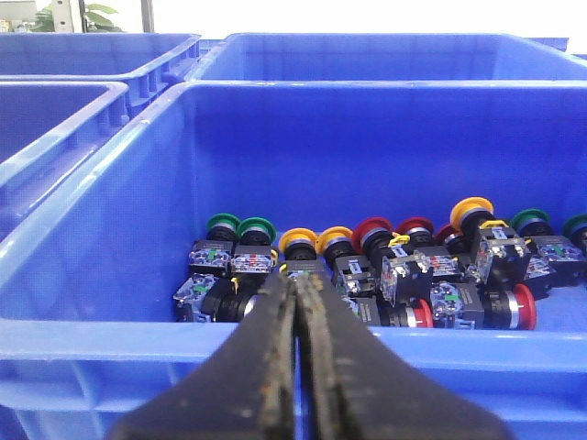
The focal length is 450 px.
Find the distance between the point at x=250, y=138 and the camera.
0.422m
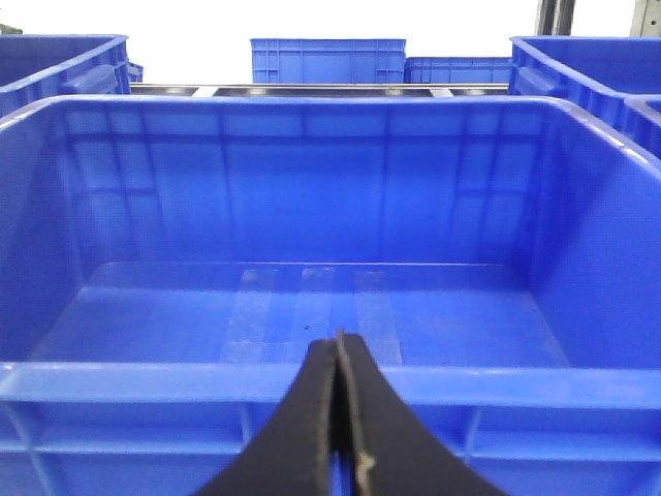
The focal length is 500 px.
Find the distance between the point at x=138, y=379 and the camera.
0.143m
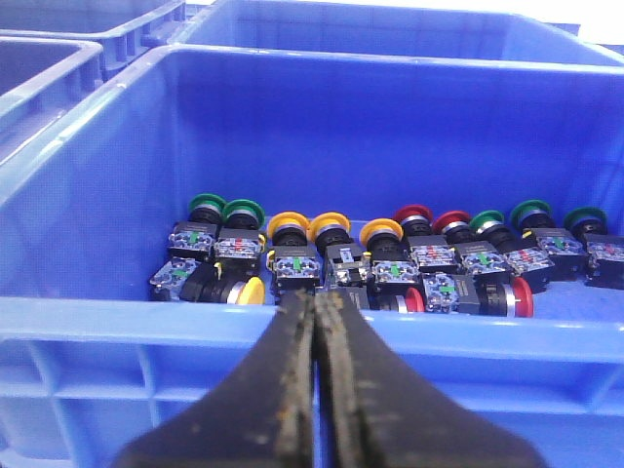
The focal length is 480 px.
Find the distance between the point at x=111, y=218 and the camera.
0.278m
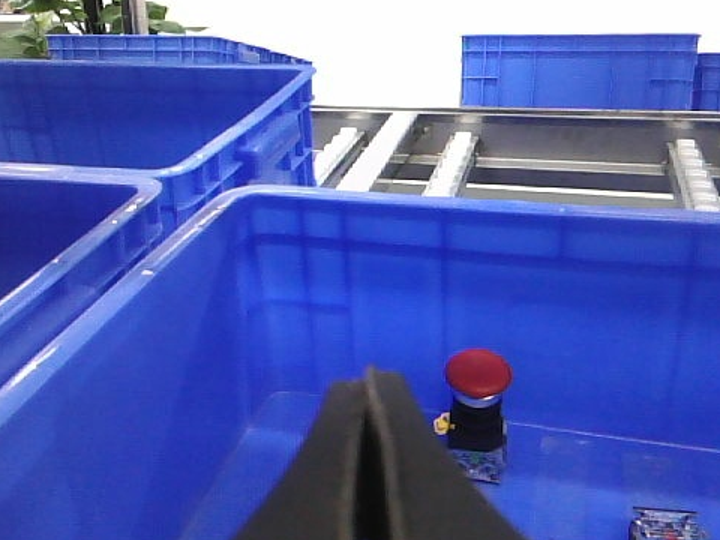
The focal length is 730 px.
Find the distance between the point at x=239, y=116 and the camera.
0.719m
